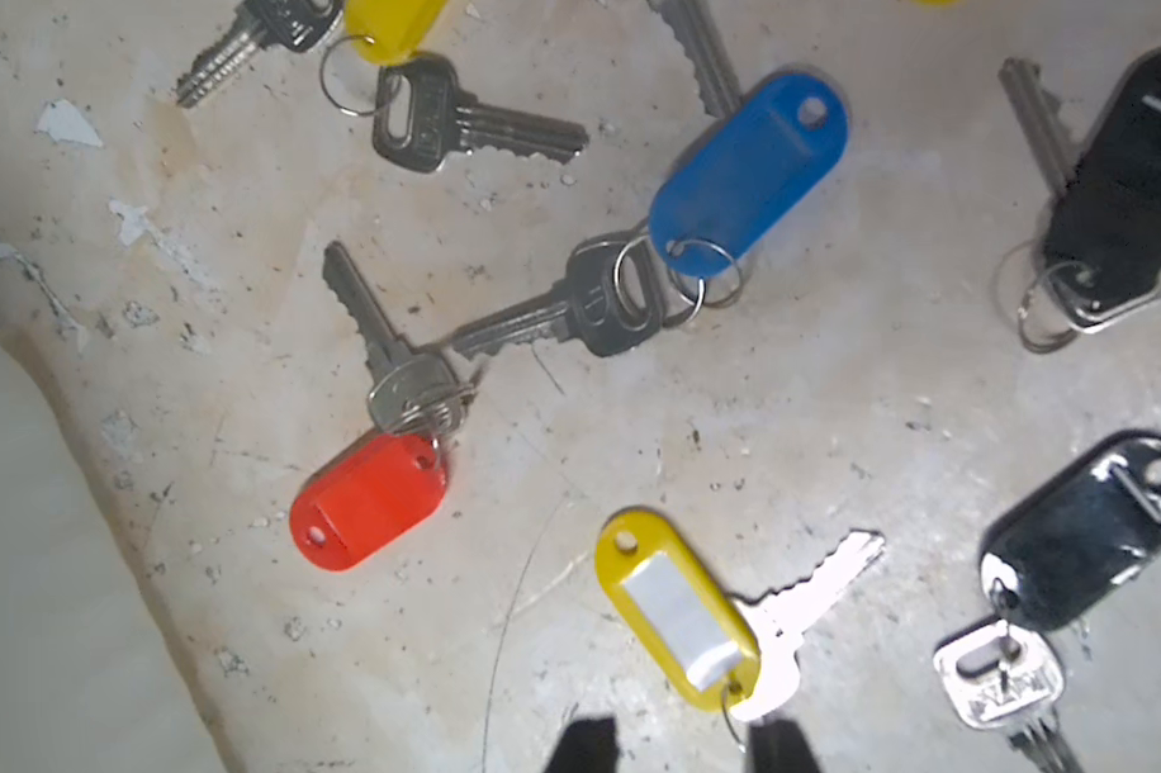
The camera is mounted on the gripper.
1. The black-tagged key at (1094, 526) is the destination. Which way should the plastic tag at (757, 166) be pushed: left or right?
right
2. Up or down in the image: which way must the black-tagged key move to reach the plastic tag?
up
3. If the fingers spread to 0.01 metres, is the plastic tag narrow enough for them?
no
